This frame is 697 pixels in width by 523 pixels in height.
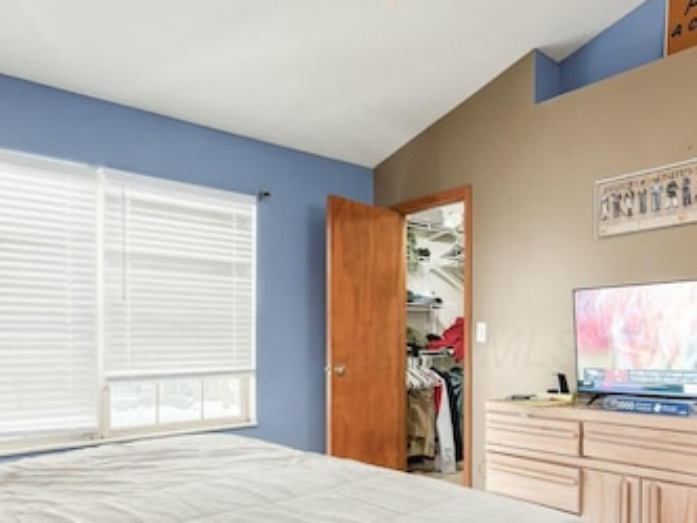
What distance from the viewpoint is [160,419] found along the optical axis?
363 cm

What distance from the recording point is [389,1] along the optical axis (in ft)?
9.95

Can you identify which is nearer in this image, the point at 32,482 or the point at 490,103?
the point at 32,482

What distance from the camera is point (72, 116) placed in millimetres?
3503

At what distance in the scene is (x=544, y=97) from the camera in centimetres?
355

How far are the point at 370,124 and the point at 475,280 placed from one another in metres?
1.24

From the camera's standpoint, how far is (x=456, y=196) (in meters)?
3.95

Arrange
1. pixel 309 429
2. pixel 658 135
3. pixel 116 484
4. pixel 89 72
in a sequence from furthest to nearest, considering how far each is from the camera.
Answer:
1. pixel 309 429
2. pixel 89 72
3. pixel 658 135
4. pixel 116 484

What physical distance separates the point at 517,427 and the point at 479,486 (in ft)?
3.06

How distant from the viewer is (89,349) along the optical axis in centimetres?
340

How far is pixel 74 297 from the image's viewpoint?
3400 mm

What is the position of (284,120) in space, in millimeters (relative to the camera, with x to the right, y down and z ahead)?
(-349, -833, 3933)

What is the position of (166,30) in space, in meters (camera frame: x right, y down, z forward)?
(-0.79, -1.03, 3.11)

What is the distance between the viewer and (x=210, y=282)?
3.84 meters

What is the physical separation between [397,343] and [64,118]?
2.35 meters

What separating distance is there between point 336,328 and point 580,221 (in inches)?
67.0

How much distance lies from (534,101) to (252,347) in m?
2.31

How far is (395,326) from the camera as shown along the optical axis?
427cm

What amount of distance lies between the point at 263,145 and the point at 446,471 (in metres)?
2.82

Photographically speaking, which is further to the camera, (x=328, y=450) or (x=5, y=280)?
(x=328, y=450)

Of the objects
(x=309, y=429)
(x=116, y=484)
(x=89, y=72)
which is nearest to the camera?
(x=116, y=484)

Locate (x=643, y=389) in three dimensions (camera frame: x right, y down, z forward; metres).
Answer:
(1.34, 0.58, 2.44)
